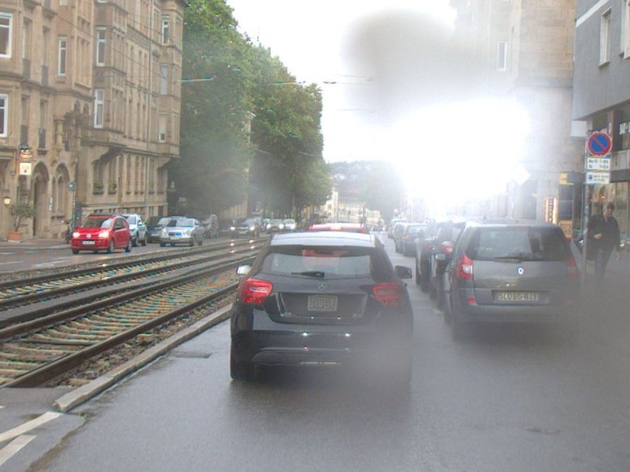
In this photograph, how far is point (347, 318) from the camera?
1062 cm

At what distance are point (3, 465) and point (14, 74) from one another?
47626 millimetres

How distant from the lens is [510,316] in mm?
15355

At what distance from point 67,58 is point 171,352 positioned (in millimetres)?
49296

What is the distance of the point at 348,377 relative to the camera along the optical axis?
10.7m

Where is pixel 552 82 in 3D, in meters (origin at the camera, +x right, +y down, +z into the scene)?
(10.43, -6.40, 51.31)

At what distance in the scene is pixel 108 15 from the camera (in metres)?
69.0

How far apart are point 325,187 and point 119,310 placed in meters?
10.6

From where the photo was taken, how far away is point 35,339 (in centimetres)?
1593

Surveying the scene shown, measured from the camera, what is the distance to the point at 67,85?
6057 cm

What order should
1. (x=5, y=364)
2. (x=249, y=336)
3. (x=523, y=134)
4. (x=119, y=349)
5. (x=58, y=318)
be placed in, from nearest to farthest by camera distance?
(x=249, y=336)
(x=5, y=364)
(x=119, y=349)
(x=58, y=318)
(x=523, y=134)

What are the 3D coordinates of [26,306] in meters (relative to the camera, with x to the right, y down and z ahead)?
(-5.15, 1.20, 20.87)

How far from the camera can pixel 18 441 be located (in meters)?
8.04

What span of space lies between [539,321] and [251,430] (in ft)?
24.4

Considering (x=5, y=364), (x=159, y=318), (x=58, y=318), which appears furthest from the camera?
(x=159, y=318)

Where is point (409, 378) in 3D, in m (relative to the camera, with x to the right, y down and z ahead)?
(0.87, 1.26, 10.84)

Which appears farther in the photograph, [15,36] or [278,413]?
[15,36]

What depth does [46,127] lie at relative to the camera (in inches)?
2342

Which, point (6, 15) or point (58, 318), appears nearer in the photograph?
point (58, 318)

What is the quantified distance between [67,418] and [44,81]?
5200 centimetres

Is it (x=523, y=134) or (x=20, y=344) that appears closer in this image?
(x=20, y=344)

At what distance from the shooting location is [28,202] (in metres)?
58.7

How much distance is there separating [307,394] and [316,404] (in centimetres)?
41
